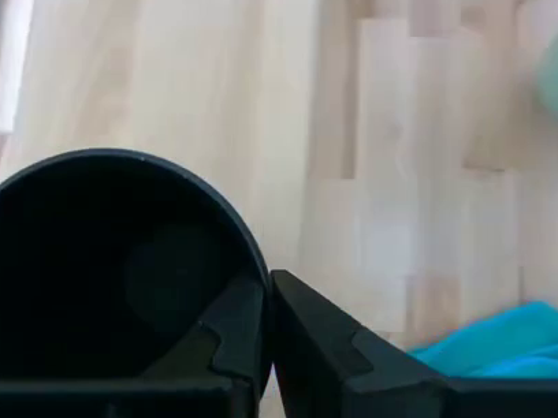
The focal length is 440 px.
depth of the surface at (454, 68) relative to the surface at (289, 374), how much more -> The gap is 34 centimeters.
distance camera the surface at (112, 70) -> Roughly 44 centimeters from the viewpoint.
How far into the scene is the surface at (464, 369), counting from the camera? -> About 37 centimeters.
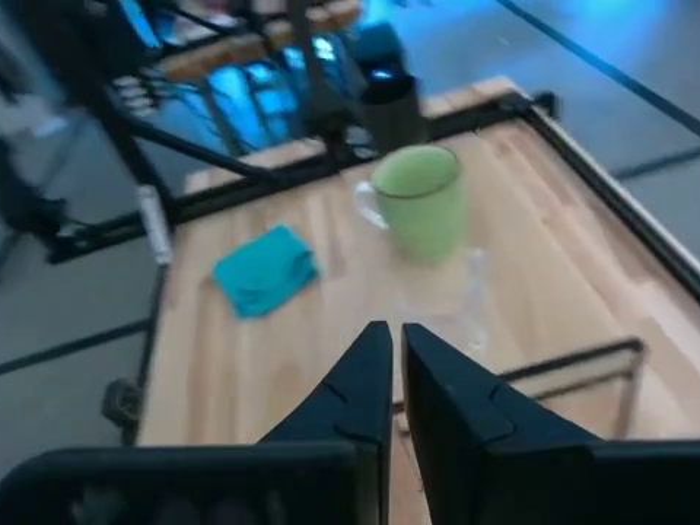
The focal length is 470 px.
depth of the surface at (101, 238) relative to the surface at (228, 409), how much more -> The gap is 34 centimeters.
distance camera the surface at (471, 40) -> Roughly 316 centimeters from the viewpoint.
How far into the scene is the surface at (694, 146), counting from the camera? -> About 195 centimeters.
